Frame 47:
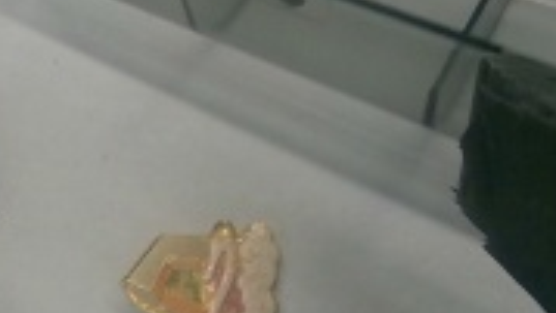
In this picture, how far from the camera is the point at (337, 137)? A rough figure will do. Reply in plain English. About 16 cm from the camera.
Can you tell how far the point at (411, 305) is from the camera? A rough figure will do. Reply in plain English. 14 cm from the camera.
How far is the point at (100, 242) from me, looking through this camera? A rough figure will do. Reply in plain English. That's 15 cm.
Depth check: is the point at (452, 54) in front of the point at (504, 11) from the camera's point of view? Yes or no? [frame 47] yes
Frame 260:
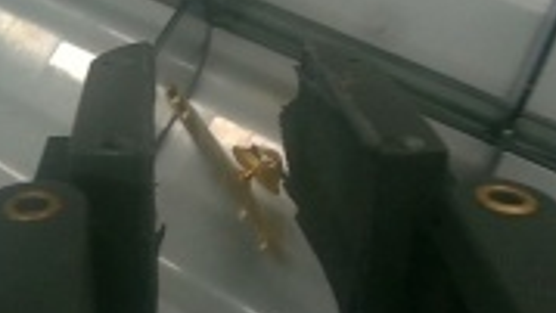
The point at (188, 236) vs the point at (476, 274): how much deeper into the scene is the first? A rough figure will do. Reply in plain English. My estimate is 7 cm.
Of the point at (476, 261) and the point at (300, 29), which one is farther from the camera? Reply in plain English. My answer is the point at (300, 29).
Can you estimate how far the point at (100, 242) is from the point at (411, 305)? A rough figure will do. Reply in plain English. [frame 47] The distance is about 7 cm.
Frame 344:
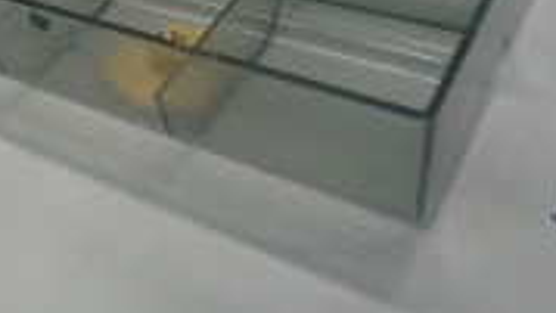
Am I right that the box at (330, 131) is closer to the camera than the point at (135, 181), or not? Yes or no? yes
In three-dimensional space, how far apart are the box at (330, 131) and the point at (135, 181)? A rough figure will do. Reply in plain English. About 6 cm, straight-line.
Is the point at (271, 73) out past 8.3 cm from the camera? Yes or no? yes
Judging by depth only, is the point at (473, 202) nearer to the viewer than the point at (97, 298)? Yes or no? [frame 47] yes
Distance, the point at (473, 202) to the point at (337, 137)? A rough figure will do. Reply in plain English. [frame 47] I'd say 6 cm.
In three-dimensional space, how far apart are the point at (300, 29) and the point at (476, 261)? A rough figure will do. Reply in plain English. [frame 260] Best guess: 8 cm.
